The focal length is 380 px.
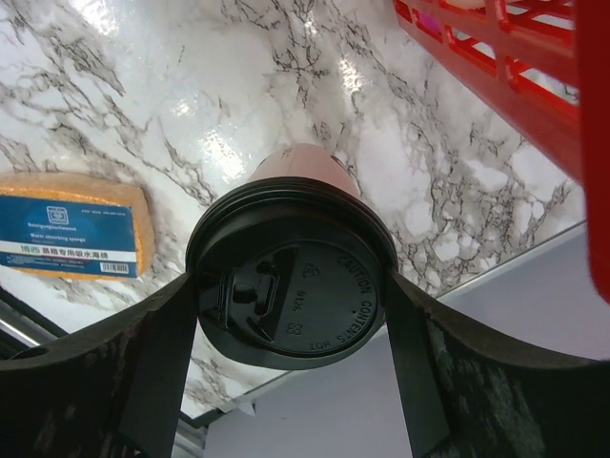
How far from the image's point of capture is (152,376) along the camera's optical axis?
0.10 m

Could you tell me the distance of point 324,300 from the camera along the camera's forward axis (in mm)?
147

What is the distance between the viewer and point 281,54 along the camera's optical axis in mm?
245

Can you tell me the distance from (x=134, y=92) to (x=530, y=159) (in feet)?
0.98

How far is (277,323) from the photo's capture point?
0.15 m

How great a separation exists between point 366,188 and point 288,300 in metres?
0.17

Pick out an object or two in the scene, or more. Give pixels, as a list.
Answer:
- lidded takeout cup [295, 171]

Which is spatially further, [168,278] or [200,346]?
[200,346]

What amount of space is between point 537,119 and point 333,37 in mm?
181

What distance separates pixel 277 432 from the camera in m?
0.42

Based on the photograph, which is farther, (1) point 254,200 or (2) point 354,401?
(2) point 354,401

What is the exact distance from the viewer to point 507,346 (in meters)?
0.07

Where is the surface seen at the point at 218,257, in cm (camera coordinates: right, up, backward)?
(-3.3, -1.0, -13.7)

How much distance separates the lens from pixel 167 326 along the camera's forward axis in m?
0.11

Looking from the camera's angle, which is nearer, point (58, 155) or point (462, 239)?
point (58, 155)

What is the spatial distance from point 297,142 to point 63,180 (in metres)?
0.17

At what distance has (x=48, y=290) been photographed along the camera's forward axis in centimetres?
32.9

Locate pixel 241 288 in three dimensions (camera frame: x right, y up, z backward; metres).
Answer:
(-0.025, -0.022, -0.144)
